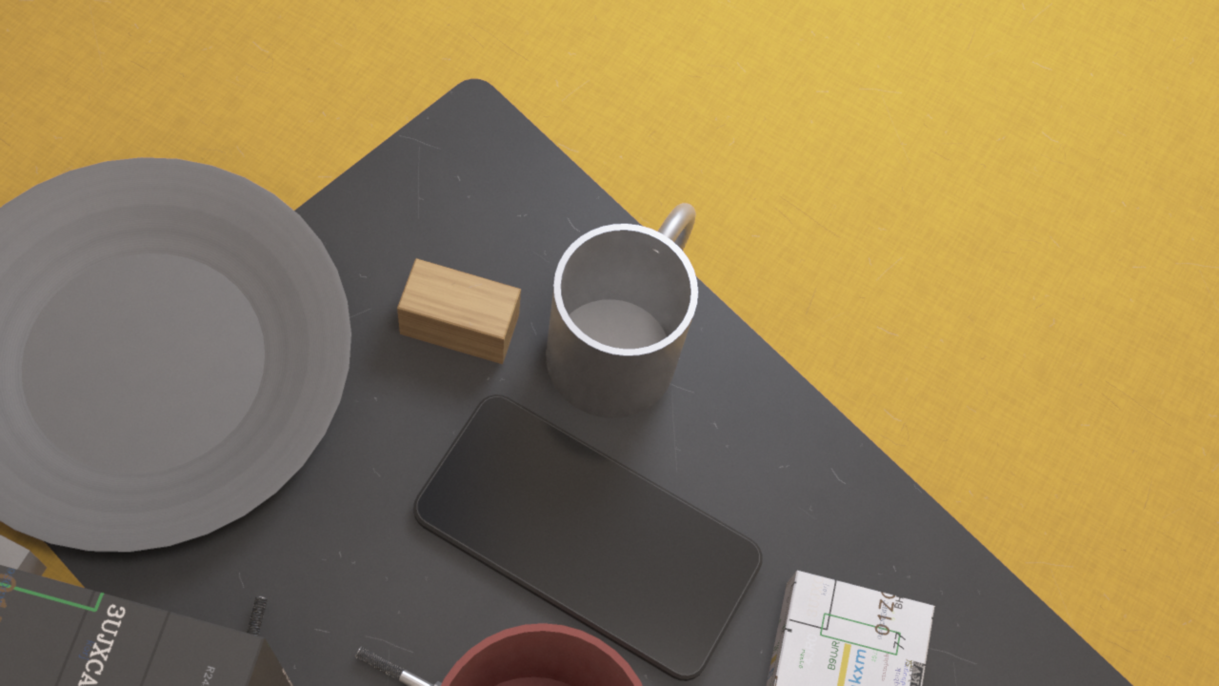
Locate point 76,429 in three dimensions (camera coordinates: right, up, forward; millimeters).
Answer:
(-259, -42, 743)

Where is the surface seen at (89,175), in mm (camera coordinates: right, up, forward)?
(-263, 85, 774)

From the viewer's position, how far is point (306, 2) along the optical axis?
0.85 meters

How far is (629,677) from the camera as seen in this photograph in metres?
0.62

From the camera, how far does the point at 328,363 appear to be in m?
0.75

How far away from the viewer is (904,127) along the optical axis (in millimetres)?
854

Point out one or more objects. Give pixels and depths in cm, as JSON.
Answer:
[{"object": "plate", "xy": [159, 353], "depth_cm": 76.2}, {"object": "bolt", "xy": [391, 669], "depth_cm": 70.9}]

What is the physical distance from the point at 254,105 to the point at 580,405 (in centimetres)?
24.5

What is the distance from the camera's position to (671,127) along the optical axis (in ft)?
2.76

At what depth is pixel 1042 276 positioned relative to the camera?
2.705 feet

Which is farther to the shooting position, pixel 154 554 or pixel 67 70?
pixel 67 70

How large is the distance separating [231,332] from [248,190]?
0.07 meters

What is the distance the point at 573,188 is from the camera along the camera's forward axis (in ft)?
2.69

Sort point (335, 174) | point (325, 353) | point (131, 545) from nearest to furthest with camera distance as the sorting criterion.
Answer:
point (131, 545)
point (325, 353)
point (335, 174)

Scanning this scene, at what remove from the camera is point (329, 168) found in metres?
0.81

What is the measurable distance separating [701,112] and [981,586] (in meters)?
0.29

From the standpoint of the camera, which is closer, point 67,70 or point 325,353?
point 325,353

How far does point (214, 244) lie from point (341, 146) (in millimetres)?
88
